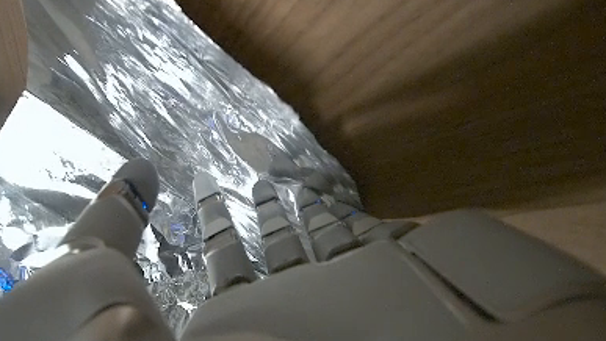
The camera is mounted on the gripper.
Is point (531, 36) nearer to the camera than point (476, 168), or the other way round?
Going with point (531, 36).
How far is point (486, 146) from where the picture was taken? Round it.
The depth is 12 centimetres.
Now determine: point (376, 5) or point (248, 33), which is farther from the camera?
Point (248, 33) is further.
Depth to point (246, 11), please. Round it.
About 12 centimetres from the camera.
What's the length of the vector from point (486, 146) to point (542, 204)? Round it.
Roughly 3 centimetres in a straight line.
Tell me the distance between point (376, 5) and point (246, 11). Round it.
Estimated: 5 centimetres.
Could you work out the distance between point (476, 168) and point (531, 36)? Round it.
Just about 5 centimetres.
